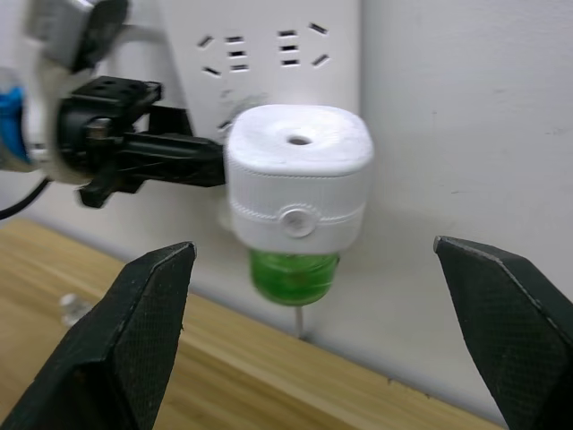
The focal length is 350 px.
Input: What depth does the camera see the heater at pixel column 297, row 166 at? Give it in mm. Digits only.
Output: 120
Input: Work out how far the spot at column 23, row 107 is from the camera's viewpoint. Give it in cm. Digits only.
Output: 18.8
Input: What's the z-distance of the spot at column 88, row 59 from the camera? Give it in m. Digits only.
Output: 0.173
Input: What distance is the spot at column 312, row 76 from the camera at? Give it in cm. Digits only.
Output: 16.7
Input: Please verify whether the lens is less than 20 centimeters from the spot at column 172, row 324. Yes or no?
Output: yes
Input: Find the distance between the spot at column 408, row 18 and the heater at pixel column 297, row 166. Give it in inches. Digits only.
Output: 4.6
